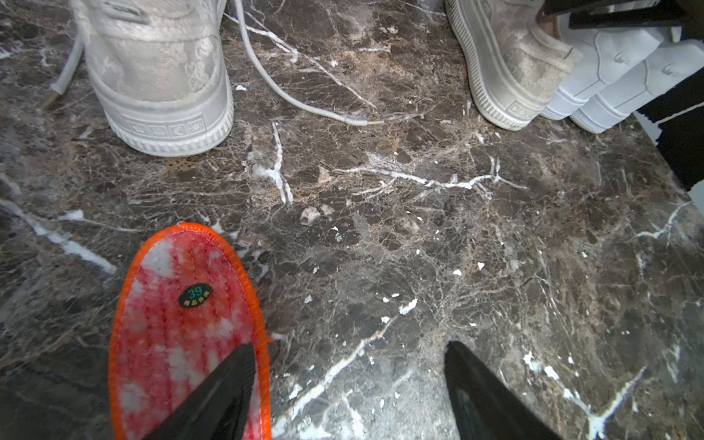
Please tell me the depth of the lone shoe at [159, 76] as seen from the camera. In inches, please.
Close to 5.2 inches.

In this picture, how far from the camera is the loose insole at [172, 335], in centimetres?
Around 13.6 centimetres.

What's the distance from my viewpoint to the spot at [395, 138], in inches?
The camera is 9.8 inches from the spot at [395, 138].

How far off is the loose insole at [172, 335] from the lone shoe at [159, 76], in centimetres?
I get 13.2 centimetres.

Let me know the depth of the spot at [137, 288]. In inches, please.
Around 5.5 inches.

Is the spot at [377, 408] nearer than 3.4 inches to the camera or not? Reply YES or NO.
NO.

